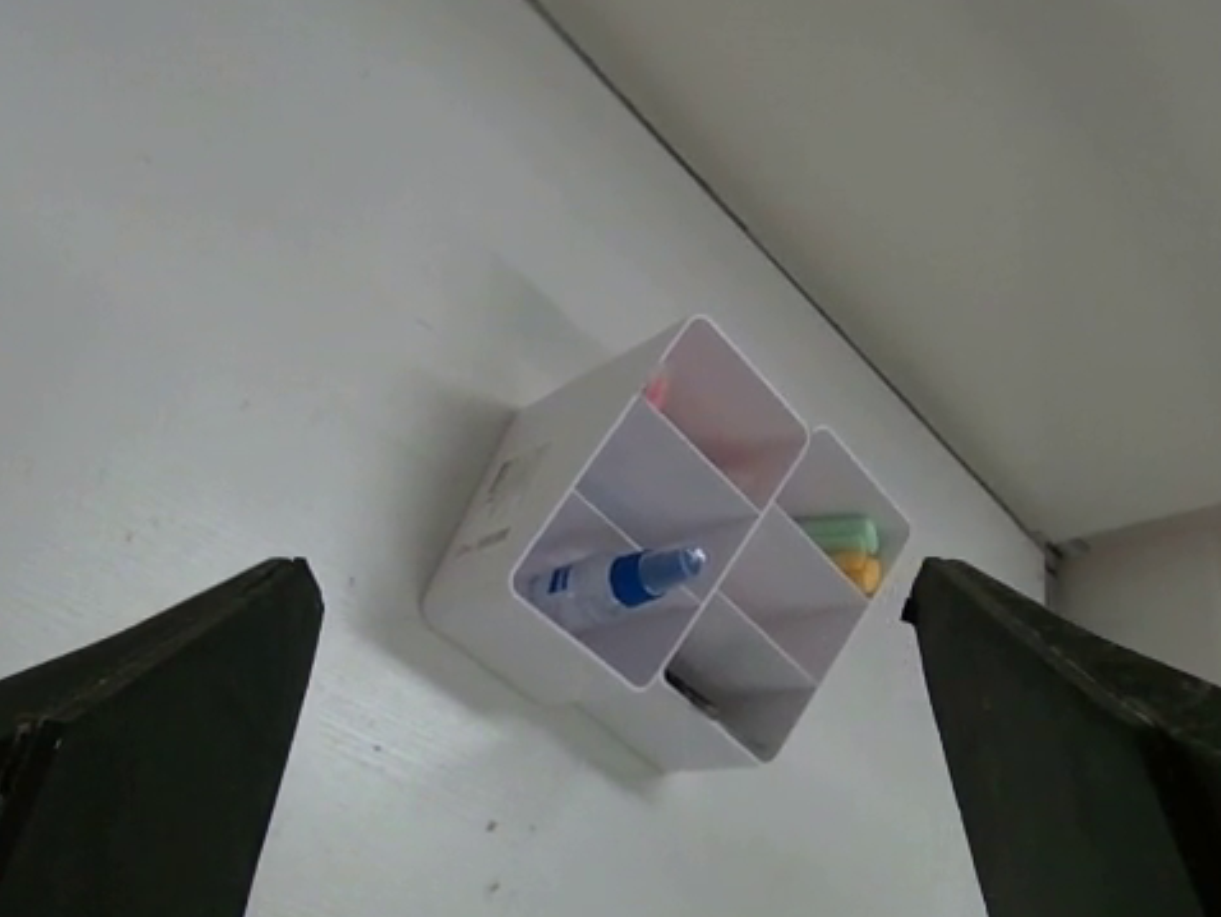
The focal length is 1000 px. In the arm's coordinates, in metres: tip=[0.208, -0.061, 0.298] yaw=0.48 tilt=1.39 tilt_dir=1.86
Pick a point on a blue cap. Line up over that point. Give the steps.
Blue cap: pixel (642, 575)
Spot straight below the gripper: (31, 771)
Gap right in the image: about 0.187 m
Gap up in the image: about 0.086 m
Image right, in the arm's axes = (cos(yaw), sin(yaw)) = (cos(0.48), sin(0.48)) = (0.887, 0.462)
Image up, in the arm's axes = (-sin(yaw), cos(yaw)) = (-0.462, 0.887)
Move = gap right * image right + gap up * image up = 0.187 * (0.887, 0.462) + 0.086 * (-0.462, 0.887) = (0.126, 0.163) m
Goal = tip + move = (0.208, -0.061) + (0.126, 0.163) = (0.334, 0.102) m
Length of the move = sqrt(0.126^2 + 0.163^2) = 0.206 m
Lined up to begin with (within 0.02 m)? 0.206 >= 0.02, so no
